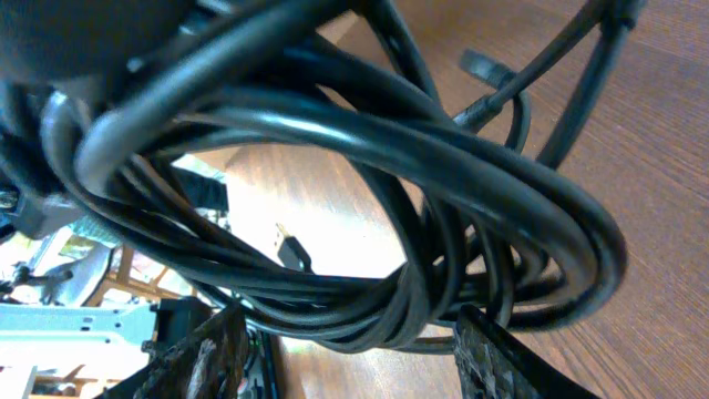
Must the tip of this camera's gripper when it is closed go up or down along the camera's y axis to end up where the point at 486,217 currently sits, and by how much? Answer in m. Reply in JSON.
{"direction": "up", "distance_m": 0.031}

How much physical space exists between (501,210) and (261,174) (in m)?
0.770

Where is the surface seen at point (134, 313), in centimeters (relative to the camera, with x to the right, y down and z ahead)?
(-25.4, 13.5, 41.8)

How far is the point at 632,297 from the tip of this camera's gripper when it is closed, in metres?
0.302

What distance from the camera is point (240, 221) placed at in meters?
0.764

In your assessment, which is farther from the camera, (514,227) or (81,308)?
(81,308)

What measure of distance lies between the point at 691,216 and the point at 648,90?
13.7 centimetres

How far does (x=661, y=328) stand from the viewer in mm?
269

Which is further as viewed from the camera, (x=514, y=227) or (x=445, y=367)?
(x=445, y=367)

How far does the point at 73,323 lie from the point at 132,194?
1.333ft

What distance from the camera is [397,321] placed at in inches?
4.04

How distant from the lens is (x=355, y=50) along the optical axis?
30.26 inches

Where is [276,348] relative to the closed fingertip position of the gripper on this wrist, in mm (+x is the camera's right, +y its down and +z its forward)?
(-111, 187, 434)

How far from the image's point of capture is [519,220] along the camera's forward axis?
0.063 m

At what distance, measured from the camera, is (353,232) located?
52.9 centimetres

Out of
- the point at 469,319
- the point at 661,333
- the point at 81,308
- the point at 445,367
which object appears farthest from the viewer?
the point at 81,308

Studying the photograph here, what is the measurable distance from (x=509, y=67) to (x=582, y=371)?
0.368 metres

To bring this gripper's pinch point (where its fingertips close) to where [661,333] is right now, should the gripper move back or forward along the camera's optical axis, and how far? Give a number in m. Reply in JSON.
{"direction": "forward", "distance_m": 0.173}

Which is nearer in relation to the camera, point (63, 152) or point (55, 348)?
point (63, 152)

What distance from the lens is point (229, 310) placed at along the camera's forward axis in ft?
0.282

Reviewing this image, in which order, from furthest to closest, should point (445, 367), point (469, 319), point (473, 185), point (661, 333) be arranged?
point (445, 367)
point (661, 333)
point (469, 319)
point (473, 185)

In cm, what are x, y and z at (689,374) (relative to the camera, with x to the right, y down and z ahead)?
(23.6, 12.3, 25.0)

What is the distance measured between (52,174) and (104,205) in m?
0.014

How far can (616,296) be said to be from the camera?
11.61 inches

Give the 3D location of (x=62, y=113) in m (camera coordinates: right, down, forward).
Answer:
(-0.057, -0.017, 0.070)

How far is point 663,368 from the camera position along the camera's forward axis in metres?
0.260

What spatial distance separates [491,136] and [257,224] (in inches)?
18.50
